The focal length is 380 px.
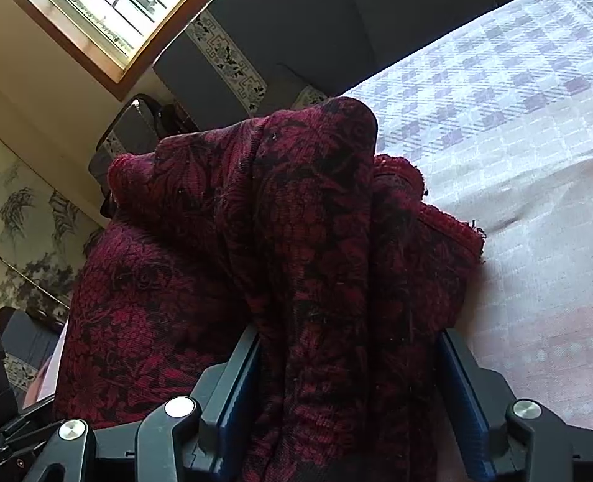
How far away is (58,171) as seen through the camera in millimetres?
1891

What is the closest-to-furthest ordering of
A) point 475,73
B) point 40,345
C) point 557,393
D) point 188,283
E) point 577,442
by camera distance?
point 577,442 → point 557,393 → point 188,283 → point 475,73 → point 40,345

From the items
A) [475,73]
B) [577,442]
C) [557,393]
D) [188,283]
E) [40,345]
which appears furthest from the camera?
[40,345]

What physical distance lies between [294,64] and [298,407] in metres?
1.142

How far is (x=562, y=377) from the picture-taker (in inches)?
3.49

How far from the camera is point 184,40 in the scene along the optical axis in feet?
3.741

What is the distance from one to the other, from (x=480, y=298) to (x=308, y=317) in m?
0.072

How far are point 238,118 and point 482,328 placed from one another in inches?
49.94

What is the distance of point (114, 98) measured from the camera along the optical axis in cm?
156.4

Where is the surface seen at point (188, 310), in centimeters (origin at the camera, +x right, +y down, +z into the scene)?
(-3.9, 2.4, 13.0)

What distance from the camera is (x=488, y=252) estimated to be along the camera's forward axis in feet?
0.445

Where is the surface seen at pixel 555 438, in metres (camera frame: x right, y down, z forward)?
(0.052, 0.043, 0.059)

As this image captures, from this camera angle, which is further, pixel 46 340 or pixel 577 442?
pixel 46 340

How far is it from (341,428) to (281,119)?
0.087m

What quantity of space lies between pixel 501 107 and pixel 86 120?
1.995 meters

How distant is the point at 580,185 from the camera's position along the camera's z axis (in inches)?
4.61

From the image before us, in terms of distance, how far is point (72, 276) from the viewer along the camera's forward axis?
1.919 meters

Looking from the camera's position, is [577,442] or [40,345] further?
[40,345]

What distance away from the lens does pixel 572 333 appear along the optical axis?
0.306 feet

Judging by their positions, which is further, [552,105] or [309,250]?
[552,105]

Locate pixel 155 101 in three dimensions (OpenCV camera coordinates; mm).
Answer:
(-623, -585, 1490)

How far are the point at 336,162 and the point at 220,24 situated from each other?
120.7 cm

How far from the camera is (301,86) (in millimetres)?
1094
